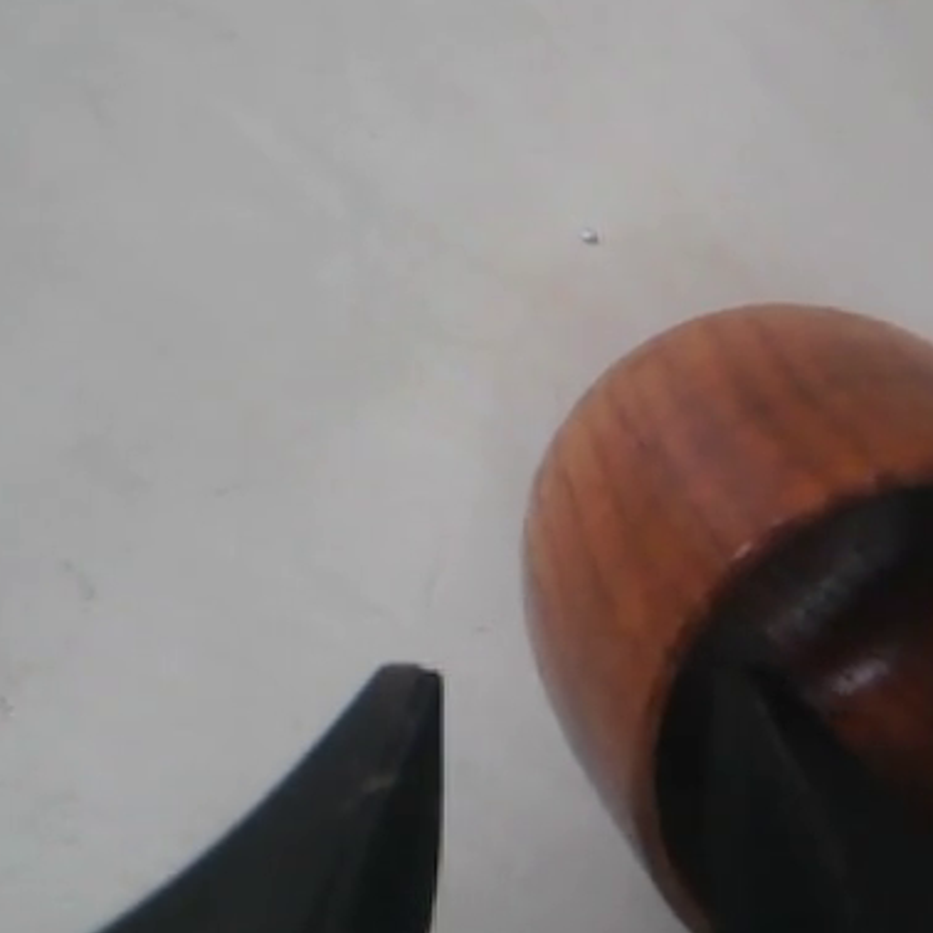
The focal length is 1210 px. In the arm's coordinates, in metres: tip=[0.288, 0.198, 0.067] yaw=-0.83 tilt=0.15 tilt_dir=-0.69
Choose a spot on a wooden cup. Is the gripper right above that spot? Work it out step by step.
Wooden cup: at (791, 455)
Where the gripper would land: (557, 654)
Error right in the picture ≈ 0.024 m
Error up in the picture ≈ 0.025 m
Picture right, in the arm's axes = (cos(yaw), sin(yaw)) = (cos(-0.83), sin(-0.83)) = (0.675, -0.738)
Picture up, in the arm's axes = (-sin(yaw), cos(yaw)) = (0.738, 0.675)
Move = error right × picture right + error up × picture up = 0.024 × (0.675, -0.738) + 0.025 × (0.738, 0.675) = (0.035, -0.001) m
New position = tip + move = (0.288, 0.198) + (0.035, -0.001) = (0.323, 0.197) m
Length of the move = √(0.035² + (-0.001)²) = 0.035 m
Lined up (within 0.02 m)? 0.035 ≥ 0.02, so no
